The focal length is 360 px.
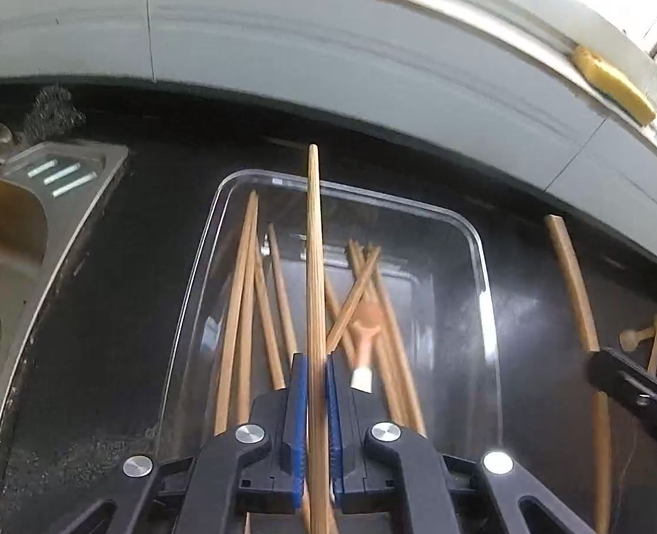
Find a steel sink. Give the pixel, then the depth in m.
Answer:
[36, 269], 0.217 m

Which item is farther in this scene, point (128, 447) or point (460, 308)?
point (460, 308)

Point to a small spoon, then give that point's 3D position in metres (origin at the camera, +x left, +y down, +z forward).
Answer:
[365,325], at (-0.026, 0.040, 0.248)

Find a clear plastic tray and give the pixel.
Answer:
(478, 272)

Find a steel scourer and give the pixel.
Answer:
[51,109]

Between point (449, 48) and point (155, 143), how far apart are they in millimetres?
281

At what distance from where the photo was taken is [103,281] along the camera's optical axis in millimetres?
229

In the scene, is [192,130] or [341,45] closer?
[341,45]

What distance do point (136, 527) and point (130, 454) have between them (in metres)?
0.17

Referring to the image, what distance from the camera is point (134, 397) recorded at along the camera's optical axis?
19.8cm

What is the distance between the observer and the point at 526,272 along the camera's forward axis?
1.102ft

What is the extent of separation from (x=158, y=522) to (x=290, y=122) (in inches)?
13.07

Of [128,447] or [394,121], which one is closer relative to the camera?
[128,447]

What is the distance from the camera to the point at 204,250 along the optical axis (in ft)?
0.70

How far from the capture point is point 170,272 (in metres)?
0.25

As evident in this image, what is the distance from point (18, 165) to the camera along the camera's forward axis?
25.4 centimetres

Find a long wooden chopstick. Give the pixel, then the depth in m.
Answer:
(314, 246), 0.154 m

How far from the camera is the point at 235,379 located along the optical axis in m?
0.21

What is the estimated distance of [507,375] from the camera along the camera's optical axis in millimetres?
271

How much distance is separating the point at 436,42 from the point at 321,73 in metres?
0.10

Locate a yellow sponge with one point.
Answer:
(615, 82)

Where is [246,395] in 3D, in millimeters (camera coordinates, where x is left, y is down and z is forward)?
(48, 76, 200)

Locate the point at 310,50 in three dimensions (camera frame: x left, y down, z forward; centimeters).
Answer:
(1.4, -18.5, 26.9)
